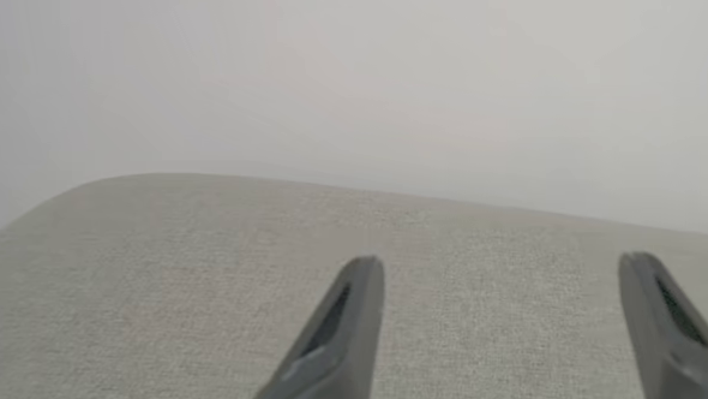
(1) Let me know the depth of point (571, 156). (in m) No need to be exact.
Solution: 0.61 meters.
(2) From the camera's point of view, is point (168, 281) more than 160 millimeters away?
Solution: Yes.
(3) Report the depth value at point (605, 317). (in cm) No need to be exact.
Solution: 31 centimeters.
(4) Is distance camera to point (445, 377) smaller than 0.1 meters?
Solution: No.
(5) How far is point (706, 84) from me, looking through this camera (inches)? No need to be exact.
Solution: 22 inches.
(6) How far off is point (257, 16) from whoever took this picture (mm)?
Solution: 591 millimeters.
